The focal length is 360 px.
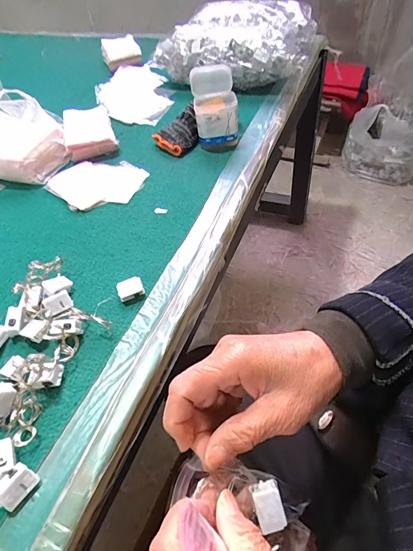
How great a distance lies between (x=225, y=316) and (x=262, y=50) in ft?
2.216

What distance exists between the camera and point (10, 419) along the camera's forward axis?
0.320 meters

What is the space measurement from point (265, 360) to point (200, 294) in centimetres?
19.1

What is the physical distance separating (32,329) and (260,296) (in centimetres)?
81.4

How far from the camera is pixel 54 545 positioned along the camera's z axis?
10.32 inches

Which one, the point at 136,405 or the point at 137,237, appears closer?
the point at 136,405

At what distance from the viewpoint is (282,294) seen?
1.109 metres

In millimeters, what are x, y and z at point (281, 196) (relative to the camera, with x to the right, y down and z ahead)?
(267, -279, 1284)

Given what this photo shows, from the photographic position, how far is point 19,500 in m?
0.276

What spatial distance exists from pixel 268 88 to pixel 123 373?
0.619m

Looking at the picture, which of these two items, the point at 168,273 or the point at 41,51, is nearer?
the point at 168,273

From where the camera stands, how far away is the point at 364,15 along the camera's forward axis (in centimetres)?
132.9

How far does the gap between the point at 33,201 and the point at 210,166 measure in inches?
10.63

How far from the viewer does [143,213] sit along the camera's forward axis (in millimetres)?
498

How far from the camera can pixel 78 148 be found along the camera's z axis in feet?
1.905

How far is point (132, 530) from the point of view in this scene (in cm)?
75.5

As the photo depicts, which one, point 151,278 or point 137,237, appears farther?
point 137,237

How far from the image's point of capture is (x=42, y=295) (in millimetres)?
400

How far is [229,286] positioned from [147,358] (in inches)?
31.45

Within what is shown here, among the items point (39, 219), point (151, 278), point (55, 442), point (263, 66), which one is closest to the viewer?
point (55, 442)

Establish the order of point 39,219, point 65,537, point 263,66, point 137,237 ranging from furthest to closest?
point 263,66
point 39,219
point 137,237
point 65,537

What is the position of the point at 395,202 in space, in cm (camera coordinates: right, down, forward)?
(70.4, -27.3, 134.1)

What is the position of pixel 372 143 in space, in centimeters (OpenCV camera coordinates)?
(63.5, -50.7, 138.0)
